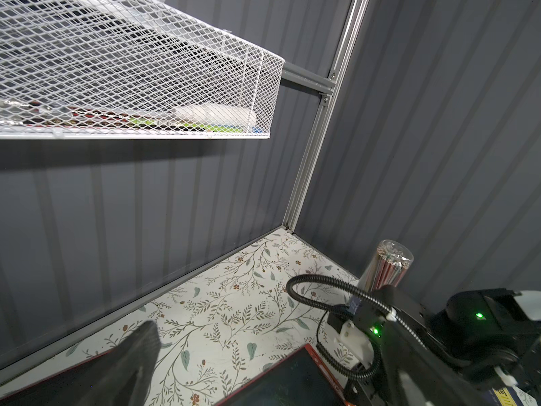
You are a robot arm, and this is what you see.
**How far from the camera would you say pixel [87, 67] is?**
Roughly 8.9 in from the viewpoint.

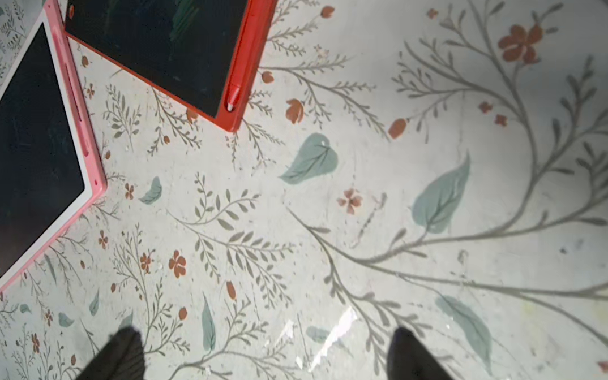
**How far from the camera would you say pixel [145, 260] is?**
Roughly 10.5 in from the viewpoint.

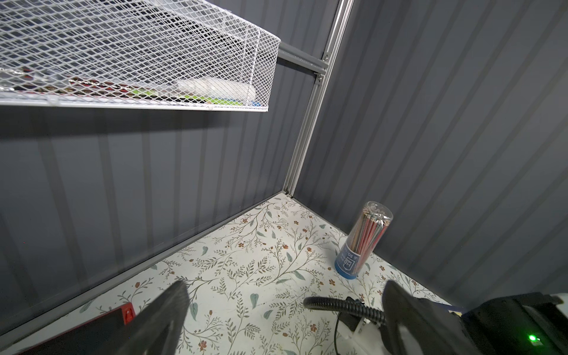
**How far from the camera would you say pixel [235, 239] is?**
Roughly 21.5 in from the viewpoint.

